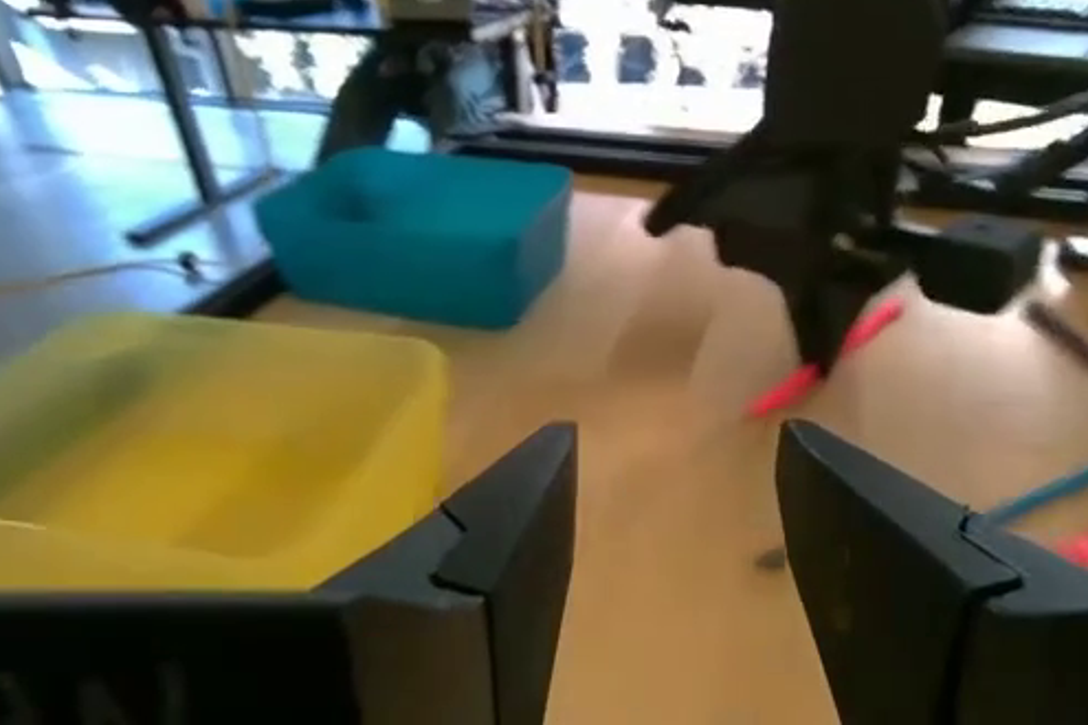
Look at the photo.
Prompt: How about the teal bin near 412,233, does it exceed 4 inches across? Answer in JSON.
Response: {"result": true}

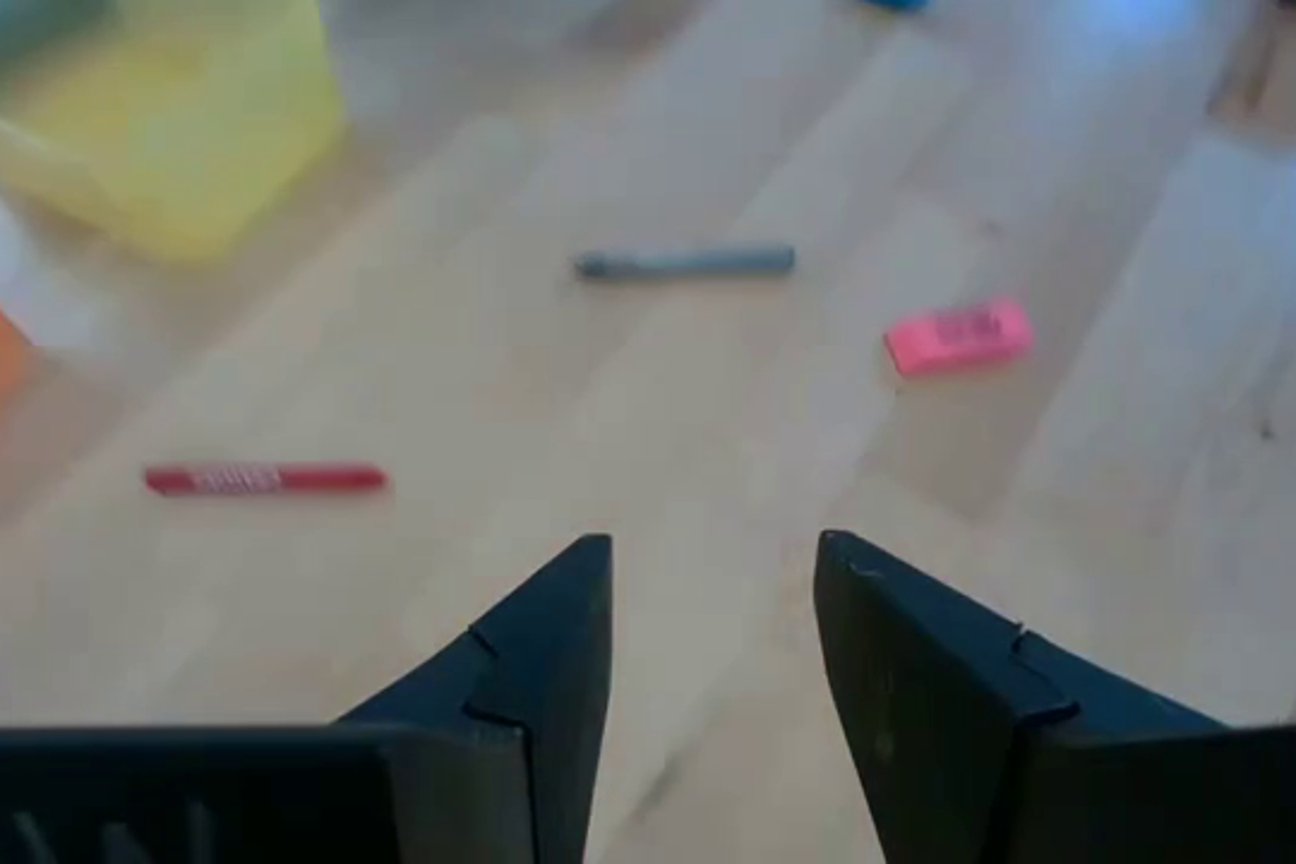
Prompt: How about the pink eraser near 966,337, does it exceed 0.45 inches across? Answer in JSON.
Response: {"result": true}

